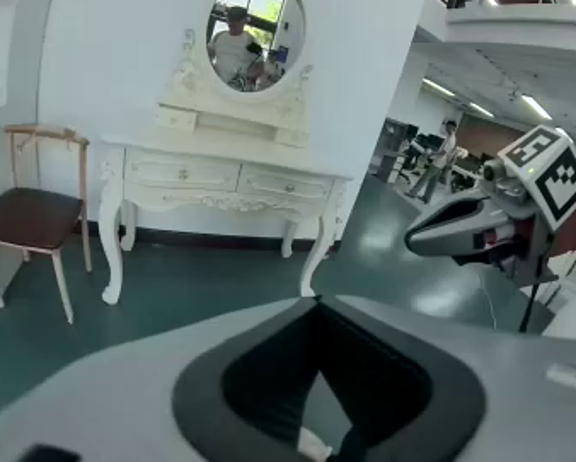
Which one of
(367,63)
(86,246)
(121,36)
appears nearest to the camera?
(121,36)

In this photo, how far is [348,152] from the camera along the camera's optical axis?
67.00 inches

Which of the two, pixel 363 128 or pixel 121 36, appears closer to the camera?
pixel 121 36

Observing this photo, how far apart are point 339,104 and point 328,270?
1.130 m

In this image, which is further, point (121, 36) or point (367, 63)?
point (367, 63)

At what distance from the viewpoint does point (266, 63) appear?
117.1cm

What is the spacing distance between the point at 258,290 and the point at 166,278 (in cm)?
51.9

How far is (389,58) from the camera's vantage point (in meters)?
1.392

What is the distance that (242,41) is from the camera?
3.500 feet

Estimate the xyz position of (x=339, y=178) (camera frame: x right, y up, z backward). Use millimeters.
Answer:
(245, 245, -1173)

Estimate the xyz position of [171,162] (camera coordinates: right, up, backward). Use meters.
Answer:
(-0.427, 0.235, -0.872)

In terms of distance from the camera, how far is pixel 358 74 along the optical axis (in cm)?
137.9

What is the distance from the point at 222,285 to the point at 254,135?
86.0cm

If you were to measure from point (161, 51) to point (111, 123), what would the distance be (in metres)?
0.439

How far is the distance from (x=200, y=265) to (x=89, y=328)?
27.41 inches

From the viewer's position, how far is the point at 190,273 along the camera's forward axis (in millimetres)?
1459

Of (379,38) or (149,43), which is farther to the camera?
(379,38)

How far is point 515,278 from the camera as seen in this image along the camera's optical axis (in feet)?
0.769

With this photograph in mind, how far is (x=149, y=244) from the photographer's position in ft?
4.987

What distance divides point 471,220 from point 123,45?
1.467 meters

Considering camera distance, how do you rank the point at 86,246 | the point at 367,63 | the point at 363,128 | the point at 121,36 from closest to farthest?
the point at 121,36 < the point at 86,246 < the point at 367,63 < the point at 363,128

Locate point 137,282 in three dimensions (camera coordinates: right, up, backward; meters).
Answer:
(-0.778, -0.286, -1.268)

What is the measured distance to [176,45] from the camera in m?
0.987
